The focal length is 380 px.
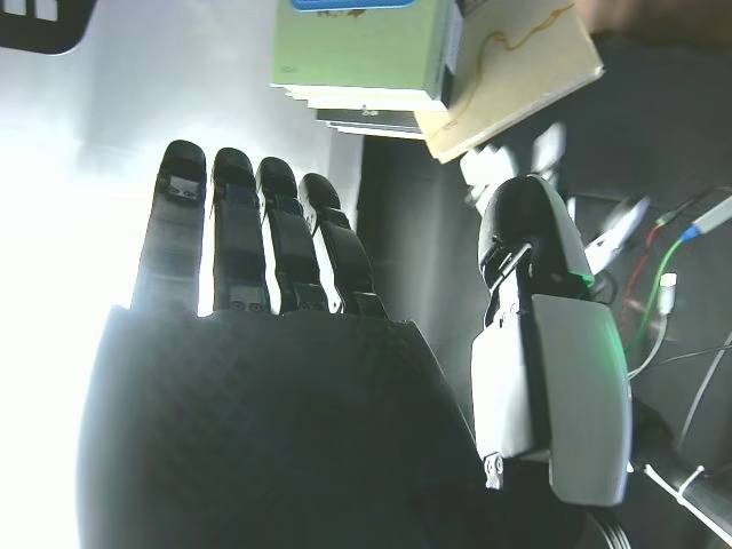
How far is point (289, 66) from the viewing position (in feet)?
1.235
